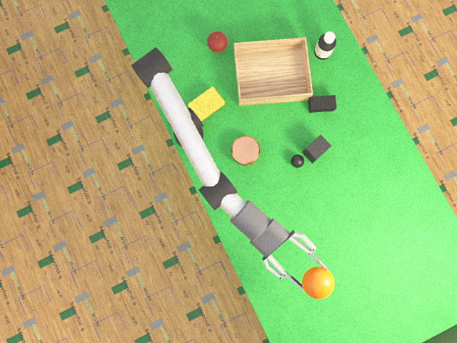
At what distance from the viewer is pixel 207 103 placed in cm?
143.3

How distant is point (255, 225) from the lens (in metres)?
1.15

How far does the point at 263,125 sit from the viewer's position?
145.7cm

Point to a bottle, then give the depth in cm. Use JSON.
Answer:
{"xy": [325, 46], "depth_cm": 141.2}

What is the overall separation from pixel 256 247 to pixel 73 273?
3.696ft

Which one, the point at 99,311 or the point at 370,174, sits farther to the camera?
the point at 99,311

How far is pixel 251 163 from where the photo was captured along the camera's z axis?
1427 millimetres

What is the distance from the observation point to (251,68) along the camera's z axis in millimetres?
1483

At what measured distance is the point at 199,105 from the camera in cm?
143.2

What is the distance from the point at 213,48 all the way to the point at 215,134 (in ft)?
0.85

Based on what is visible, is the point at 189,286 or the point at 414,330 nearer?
the point at 414,330

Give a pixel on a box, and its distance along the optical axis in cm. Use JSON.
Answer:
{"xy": [322, 103], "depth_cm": 143.0}

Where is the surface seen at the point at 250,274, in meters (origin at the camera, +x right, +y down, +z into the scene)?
(0.064, 0.296, 1.384)

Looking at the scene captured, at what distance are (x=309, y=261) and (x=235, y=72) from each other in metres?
0.61

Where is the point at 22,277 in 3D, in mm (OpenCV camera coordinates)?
(-860, 443, 2015)

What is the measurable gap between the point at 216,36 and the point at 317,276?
748mm

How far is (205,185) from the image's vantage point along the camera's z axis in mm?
1160

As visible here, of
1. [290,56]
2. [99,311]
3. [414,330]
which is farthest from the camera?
[99,311]

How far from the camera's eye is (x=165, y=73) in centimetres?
112.7
